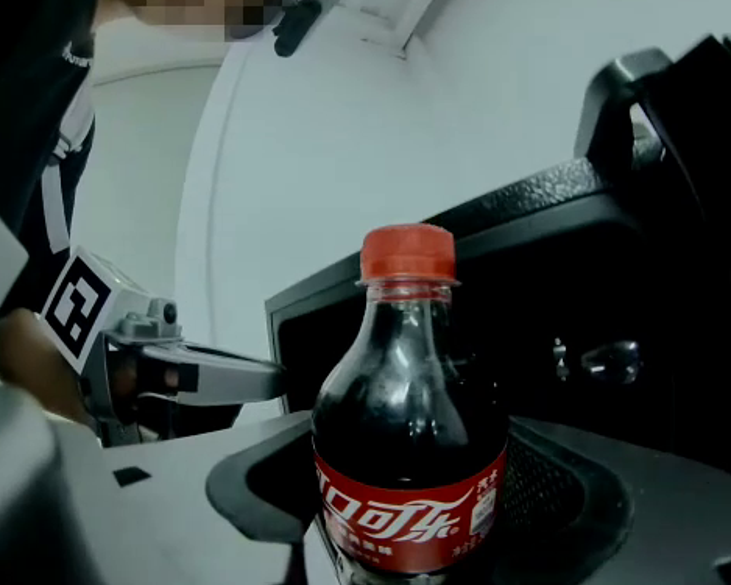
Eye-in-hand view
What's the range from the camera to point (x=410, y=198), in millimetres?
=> 945 millimetres
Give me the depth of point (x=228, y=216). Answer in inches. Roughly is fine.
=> 28 inches
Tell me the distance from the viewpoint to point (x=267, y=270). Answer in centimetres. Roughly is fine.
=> 73 centimetres
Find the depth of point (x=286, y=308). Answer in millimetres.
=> 267 millimetres
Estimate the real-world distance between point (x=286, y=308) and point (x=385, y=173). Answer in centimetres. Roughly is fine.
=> 86 centimetres
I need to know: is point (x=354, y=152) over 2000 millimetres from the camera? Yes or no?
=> No
